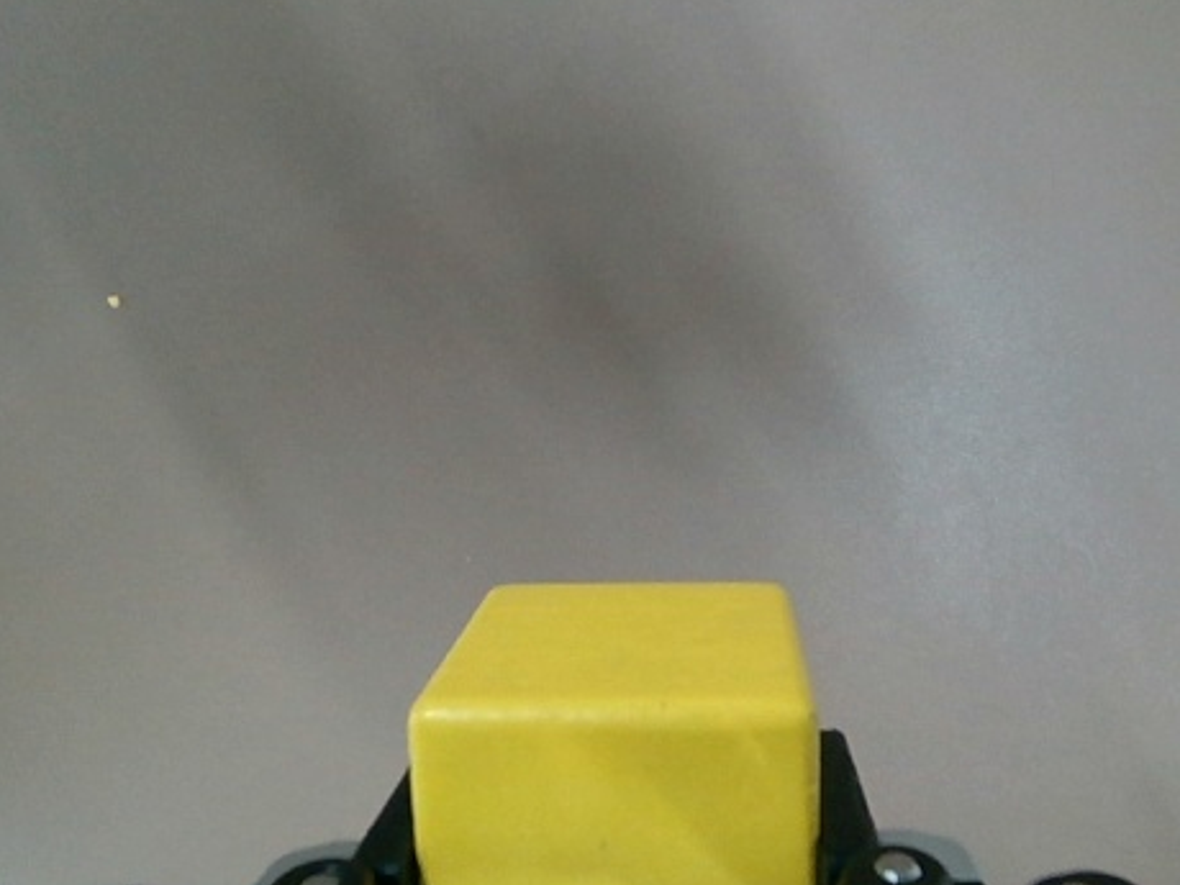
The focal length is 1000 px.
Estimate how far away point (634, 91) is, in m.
0.37
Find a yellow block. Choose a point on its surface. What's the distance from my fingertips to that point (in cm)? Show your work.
Where the fingertips would meet: pixel (633, 781), depth ≈ 16.4 cm
Yellow block: pixel (616, 737), depth ≈ 12.2 cm
Forward = object depth − fingertip depth = 12.2 − 16.4 = -4.2 cm
Right of the fingertips ≈ 0.1 cm
Down from the fingertips ≈ -2.1 cm
Distance = √(forward² + right² + down²) = √((-4.2)² + 0.1² + (-2.1)²) = 4.7 cm
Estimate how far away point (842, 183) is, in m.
0.36
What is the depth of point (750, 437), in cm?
38.2
